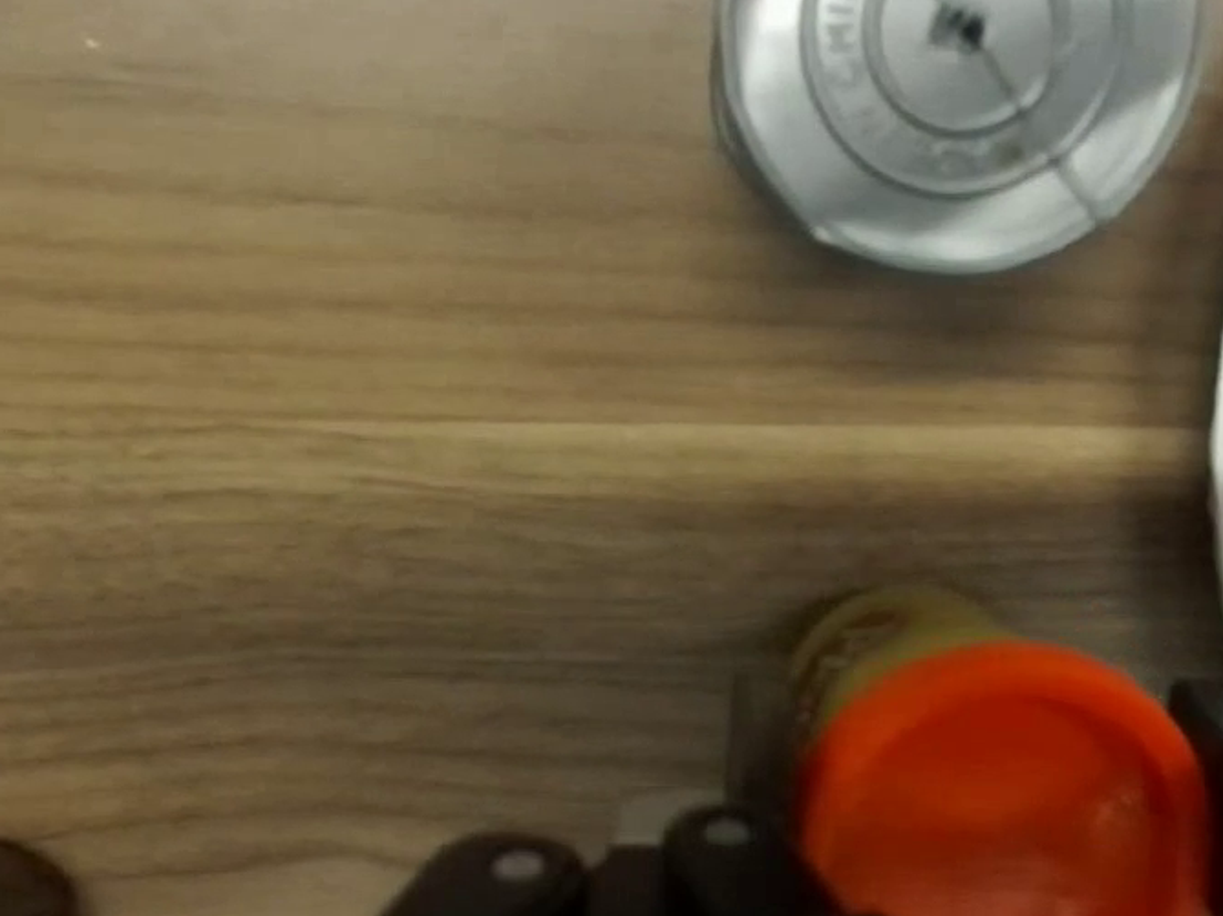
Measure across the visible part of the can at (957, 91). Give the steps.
Physical span ≈ 4.4 cm
Edges: (712, 91), (1191, 91)
Span in pixels = 1191 - 712 = 479 px
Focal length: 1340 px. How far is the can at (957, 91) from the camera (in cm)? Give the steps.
Distance = focal length × physical span / span in pixels = 1340 × 4.4 / 479 = 12.3 cm
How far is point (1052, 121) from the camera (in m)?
0.12
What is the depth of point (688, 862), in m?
0.12
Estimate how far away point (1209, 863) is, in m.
0.15
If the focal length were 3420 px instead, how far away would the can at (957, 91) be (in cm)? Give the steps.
Distance = focal length × physical span / span in pixels = 3420 × 4.4 / 479 = 31.4 cm
